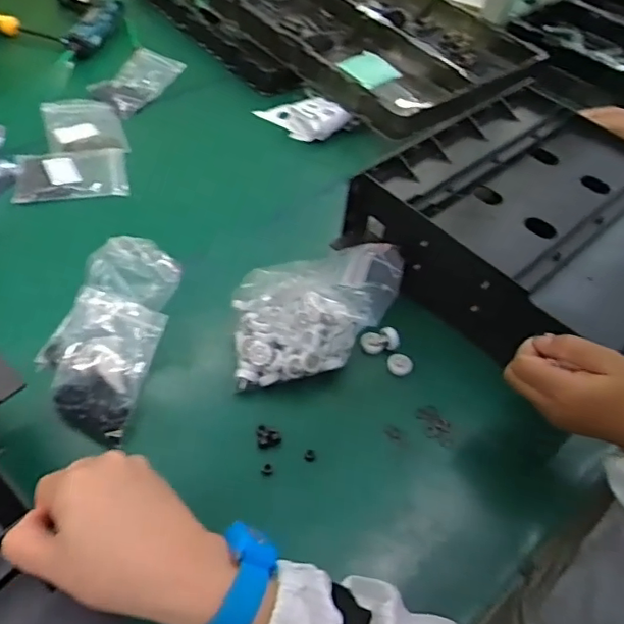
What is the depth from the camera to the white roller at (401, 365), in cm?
58.6
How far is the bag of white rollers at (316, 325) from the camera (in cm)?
54.4
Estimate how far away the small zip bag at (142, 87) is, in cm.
88.1
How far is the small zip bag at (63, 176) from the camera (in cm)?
73.6
